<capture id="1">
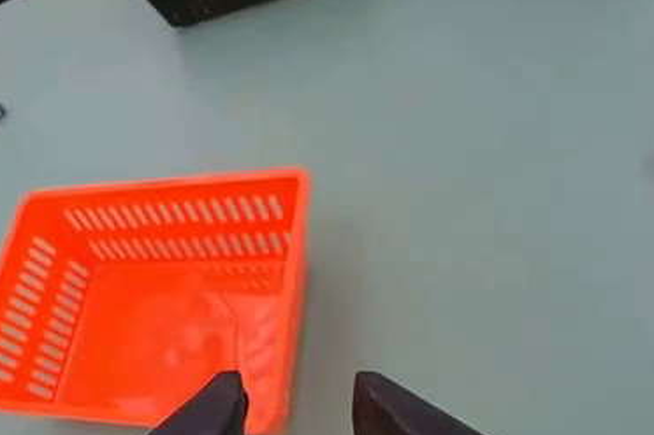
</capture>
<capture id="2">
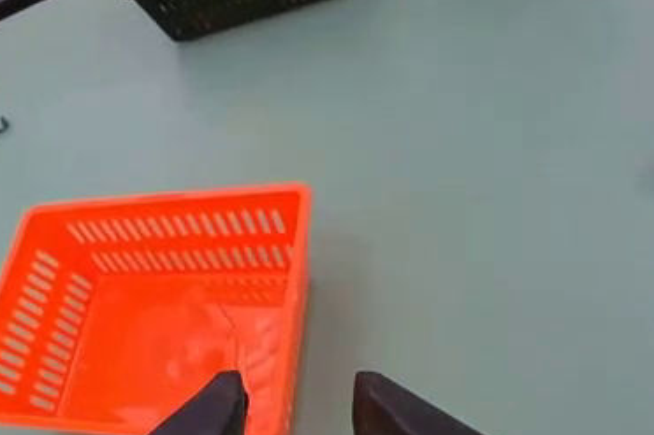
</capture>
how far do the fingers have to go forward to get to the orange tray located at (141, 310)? 19 cm
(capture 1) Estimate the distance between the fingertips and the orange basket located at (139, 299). 21 cm
